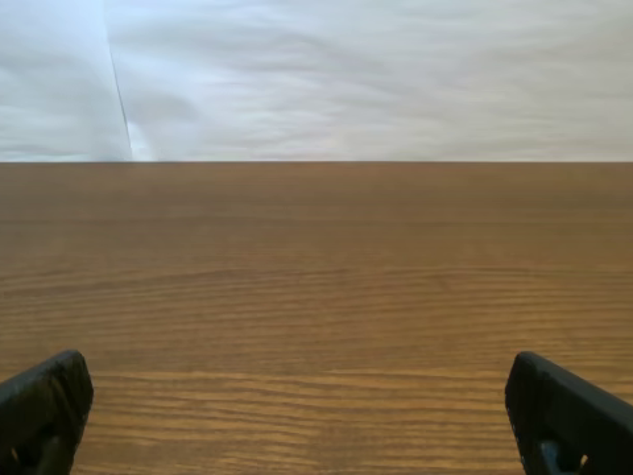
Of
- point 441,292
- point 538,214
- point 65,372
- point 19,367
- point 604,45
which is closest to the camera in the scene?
point 65,372

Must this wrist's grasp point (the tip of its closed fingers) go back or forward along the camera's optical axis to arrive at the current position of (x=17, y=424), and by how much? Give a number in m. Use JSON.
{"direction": "back", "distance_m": 0.025}

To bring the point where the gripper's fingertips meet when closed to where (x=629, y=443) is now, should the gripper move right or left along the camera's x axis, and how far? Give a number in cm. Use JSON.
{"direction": "right", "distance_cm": 5.1}

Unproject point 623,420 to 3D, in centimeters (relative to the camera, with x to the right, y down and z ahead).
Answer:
(4.8, 2.9, 6.9)

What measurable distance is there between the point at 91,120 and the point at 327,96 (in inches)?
13.00

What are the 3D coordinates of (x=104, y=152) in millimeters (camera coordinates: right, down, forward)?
(-309, -124, 617)

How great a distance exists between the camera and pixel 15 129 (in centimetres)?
59.2

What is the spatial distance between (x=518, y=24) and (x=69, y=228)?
1.936 feet

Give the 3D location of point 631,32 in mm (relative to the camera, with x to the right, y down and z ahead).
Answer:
(396, -259, 562)

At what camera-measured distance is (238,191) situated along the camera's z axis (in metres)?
0.55

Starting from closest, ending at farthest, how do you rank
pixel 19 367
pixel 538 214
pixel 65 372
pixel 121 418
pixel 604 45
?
pixel 65 372 → pixel 121 418 → pixel 19 367 → pixel 538 214 → pixel 604 45

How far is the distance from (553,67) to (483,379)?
0.46m

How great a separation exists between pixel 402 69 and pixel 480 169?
0.18m

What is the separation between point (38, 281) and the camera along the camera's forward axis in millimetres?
388

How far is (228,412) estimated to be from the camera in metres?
0.28

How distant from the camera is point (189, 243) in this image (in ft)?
1.48

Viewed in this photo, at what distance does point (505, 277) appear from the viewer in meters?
0.41

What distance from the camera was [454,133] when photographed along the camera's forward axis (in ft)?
2.06

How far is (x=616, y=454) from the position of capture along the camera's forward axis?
66 millimetres

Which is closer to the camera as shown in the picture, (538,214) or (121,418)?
(121,418)

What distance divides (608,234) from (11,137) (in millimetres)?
780

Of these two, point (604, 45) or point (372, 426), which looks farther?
point (604, 45)

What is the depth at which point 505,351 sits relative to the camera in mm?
334

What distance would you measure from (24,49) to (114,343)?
440mm

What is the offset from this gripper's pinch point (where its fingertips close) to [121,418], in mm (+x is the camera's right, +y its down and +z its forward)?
(-123, 87, 174)

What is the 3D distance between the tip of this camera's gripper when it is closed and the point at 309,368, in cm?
22.4

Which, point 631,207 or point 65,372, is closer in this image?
point 65,372
